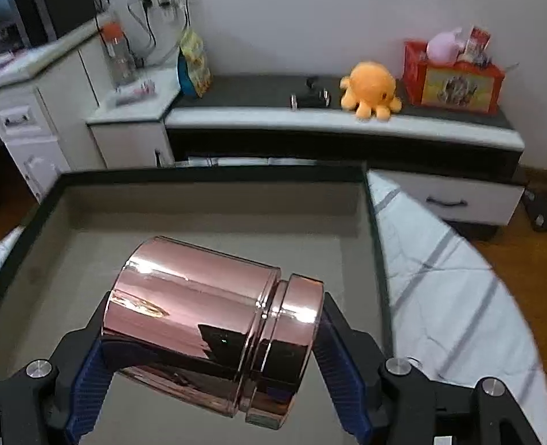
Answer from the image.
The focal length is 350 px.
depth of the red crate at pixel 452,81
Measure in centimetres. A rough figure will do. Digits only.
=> 96
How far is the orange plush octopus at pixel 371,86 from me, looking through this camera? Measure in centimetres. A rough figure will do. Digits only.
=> 95
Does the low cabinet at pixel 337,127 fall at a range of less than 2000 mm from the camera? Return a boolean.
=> True
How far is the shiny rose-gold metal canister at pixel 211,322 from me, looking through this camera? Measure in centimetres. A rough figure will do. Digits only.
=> 8
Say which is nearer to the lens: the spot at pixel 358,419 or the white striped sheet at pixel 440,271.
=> spot at pixel 358,419
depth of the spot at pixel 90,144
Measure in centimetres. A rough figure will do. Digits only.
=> 112
